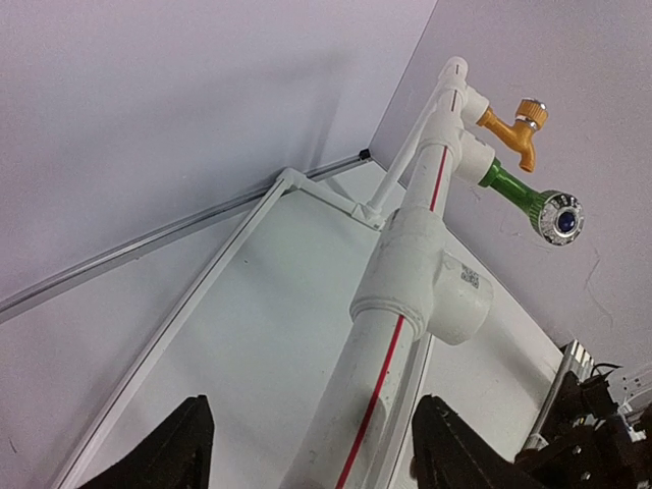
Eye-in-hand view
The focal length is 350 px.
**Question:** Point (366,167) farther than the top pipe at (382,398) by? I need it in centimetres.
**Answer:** 77.7

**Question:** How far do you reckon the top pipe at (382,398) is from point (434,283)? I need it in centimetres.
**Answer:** 5.8

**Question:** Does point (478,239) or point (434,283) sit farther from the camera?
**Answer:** point (478,239)

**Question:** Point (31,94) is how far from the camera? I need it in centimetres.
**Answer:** 27.2

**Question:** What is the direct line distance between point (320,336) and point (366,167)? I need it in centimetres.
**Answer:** 49.8

